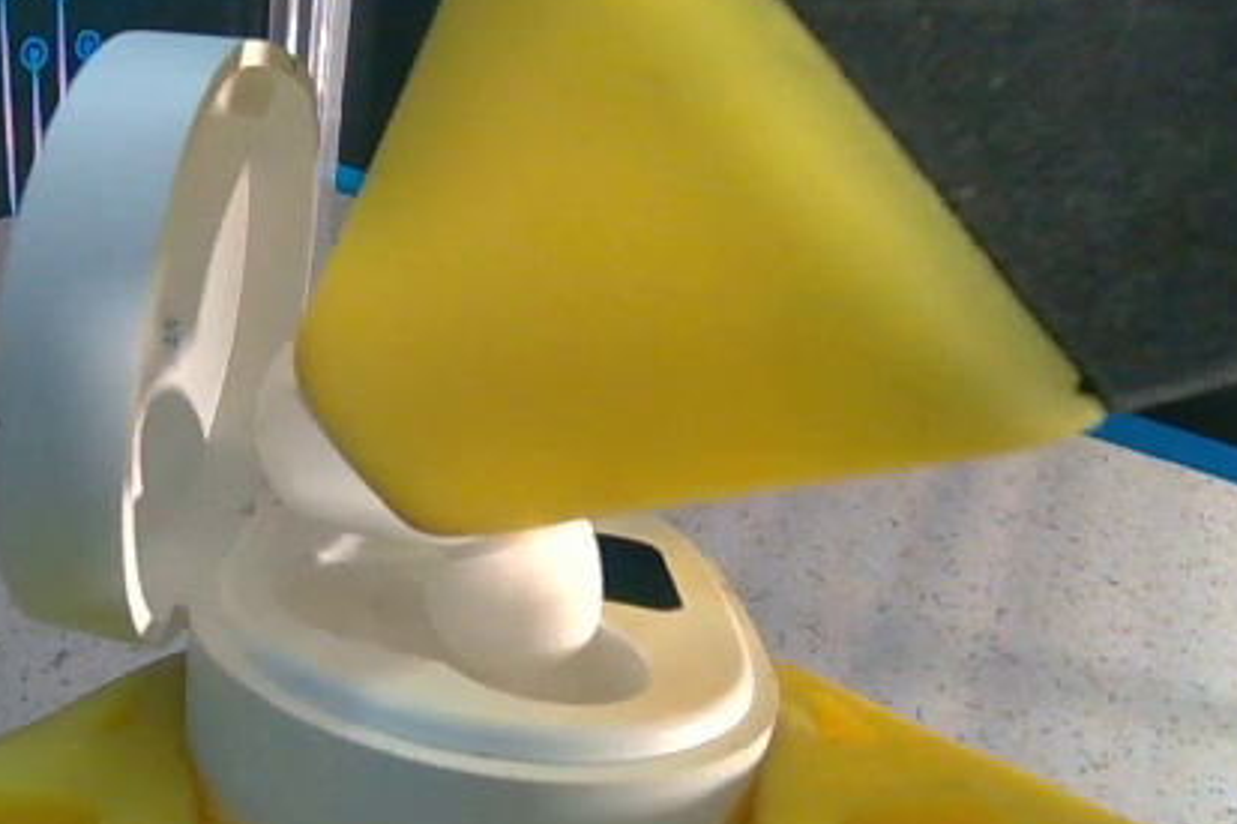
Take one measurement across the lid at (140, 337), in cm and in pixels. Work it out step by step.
Real size ≈ 3.6 cm
Edges: (73, 628), (211, 38)
Size in pixels = sqrt((211 - 73)^2 + (628 - 38)^2) = 606 px
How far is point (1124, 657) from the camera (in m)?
0.390
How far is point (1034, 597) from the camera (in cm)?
41.6
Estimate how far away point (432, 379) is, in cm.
6.2
